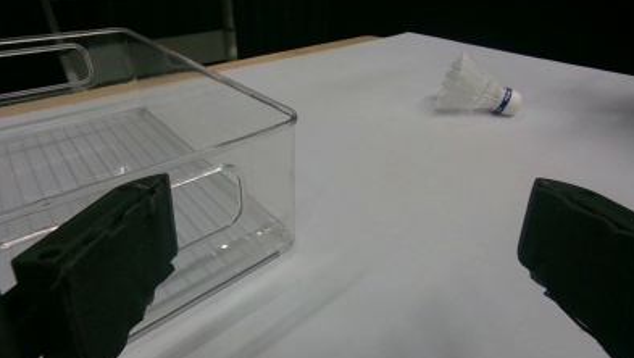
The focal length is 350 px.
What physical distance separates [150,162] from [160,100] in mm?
63

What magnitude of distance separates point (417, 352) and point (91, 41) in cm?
33.9

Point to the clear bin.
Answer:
[120, 162]

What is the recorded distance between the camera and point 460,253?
0.20 m

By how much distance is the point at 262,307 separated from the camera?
16.5 cm

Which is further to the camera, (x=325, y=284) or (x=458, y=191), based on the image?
(x=458, y=191)

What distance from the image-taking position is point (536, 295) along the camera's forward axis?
6.91 inches

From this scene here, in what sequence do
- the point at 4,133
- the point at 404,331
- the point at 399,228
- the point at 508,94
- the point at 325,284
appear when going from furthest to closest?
the point at 508,94 > the point at 4,133 > the point at 399,228 > the point at 325,284 > the point at 404,331

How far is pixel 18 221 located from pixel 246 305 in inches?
3.81

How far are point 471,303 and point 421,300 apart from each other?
0.080 feet

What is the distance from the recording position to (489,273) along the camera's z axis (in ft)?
0.61

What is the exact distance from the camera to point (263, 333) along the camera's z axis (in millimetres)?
154

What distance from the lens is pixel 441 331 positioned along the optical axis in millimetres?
158

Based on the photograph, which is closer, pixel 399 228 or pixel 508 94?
pixel 399 228

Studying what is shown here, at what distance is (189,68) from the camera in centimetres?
22.5

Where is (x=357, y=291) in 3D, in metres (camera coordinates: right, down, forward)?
(0.020, 0.056, 0.175)

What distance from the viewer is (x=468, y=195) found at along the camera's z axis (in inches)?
9.62

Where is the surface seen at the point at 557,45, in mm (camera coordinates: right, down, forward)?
(492, -273, 711)
